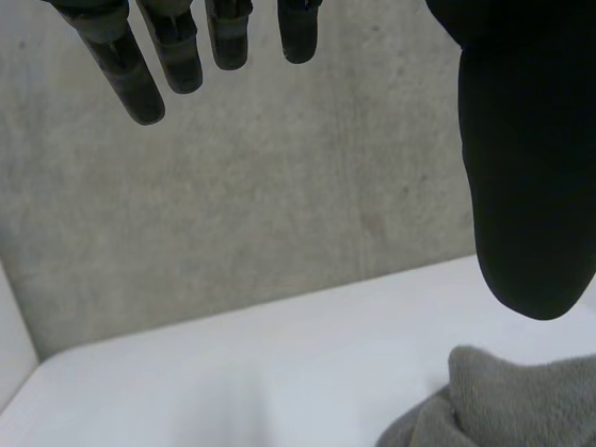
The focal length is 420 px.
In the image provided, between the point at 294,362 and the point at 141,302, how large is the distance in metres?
0.30

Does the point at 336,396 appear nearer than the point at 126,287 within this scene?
Yes

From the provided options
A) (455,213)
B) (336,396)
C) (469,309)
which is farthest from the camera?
(455,213)

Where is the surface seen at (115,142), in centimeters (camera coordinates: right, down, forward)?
(-28.0, -12.5, 65.2)

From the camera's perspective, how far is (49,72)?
2.020 ft

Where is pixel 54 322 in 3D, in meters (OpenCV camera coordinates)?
(-0.401, 0.164, 0.703)

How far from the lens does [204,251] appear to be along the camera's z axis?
713mm

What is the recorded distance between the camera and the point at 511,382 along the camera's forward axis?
13.30 inches

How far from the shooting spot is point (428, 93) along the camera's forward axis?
27.88 inches

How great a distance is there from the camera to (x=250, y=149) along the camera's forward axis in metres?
0.69

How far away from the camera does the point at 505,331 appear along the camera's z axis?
0.54 m

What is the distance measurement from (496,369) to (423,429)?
88mm

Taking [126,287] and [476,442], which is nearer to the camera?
[476,442]

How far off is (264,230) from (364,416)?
359mm

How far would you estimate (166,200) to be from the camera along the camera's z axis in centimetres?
68.4

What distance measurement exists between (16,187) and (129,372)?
12.94 inches

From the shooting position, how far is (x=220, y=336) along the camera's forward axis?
0.68 m

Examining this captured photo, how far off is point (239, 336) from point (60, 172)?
375mm

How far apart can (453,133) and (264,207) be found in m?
0.36

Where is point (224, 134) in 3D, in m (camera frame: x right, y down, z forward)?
(-0.117, -0.142, 0.674)

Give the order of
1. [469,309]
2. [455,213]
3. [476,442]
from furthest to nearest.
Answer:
[455,213], [469,309], [476,442]

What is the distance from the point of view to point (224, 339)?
2.192ft
